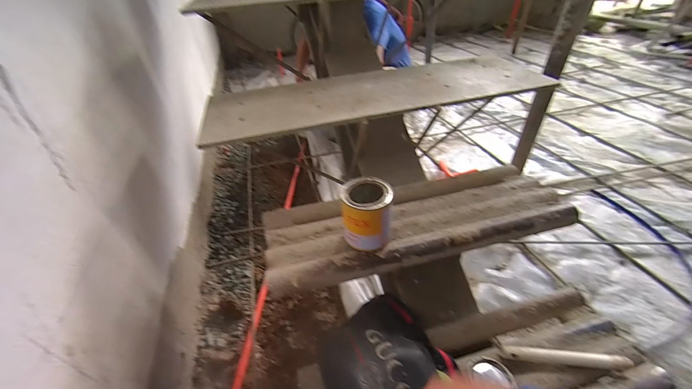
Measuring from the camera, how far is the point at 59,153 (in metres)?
0.498

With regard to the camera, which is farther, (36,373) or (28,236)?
(28,236)

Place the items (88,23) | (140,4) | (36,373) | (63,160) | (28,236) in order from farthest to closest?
(140,4)
(88,23)
(63,160)
(28,236)
(36,373)

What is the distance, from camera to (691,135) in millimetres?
1503

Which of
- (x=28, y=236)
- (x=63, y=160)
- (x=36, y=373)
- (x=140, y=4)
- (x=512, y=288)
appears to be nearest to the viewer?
(x=36, y=373)

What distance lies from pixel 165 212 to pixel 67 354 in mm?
477

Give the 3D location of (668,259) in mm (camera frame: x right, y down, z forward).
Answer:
(1034, 209, 948)

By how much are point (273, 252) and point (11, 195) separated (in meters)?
0.366

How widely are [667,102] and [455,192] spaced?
7.155ft

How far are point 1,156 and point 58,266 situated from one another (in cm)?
17.2

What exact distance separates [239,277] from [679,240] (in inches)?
59.61

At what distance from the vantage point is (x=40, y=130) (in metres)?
0.473

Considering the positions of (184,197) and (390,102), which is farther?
(184,197)

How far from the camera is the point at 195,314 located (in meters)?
0.890

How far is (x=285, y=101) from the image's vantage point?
2.237ft

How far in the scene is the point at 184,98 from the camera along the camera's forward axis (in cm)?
132.4

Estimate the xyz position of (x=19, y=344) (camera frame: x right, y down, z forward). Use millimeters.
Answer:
(-400, 184, 362)

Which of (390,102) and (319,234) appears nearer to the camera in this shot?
(319,234)

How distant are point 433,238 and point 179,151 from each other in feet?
3.156

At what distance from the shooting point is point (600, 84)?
2.099m

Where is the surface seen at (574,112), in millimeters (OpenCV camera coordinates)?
(1379, -496, 1781)

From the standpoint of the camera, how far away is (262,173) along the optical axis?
60.38 inches

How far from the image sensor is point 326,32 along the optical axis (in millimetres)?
822
